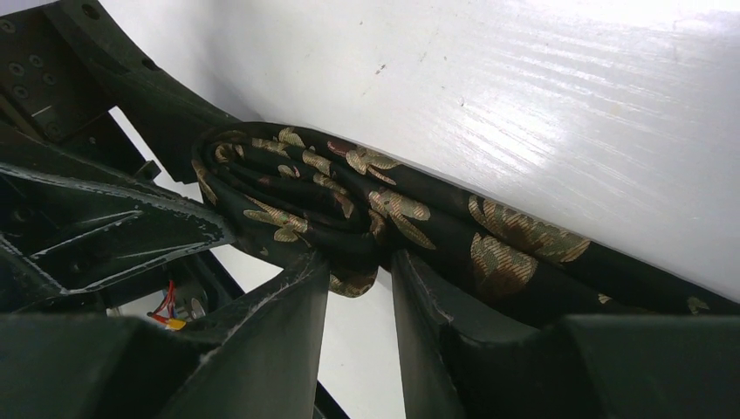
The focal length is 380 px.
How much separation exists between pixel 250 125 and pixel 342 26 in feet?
0.226

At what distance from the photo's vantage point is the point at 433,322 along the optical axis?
76 millimetres

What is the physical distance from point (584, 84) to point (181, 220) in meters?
0.145

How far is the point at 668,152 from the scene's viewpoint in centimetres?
8.7

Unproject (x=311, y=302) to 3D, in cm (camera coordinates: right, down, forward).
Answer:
(-1.6, 2.8, 11.0)

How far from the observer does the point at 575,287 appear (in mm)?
99

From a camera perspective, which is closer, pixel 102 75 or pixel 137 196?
pixel 137 196

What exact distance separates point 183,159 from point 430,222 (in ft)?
0.485

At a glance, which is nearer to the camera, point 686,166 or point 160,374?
point 160,374

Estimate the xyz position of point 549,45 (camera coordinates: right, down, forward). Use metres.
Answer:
(0.048, -0.043, 0.098)

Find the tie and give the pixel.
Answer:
(349, 205)

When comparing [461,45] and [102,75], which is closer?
[461,45]

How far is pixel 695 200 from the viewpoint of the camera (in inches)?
3.37

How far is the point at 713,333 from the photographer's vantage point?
0.033m

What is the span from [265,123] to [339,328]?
0.115 metres

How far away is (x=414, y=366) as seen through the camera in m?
0.101

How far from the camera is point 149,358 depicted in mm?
35

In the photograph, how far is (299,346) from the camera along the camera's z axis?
3.63 inches
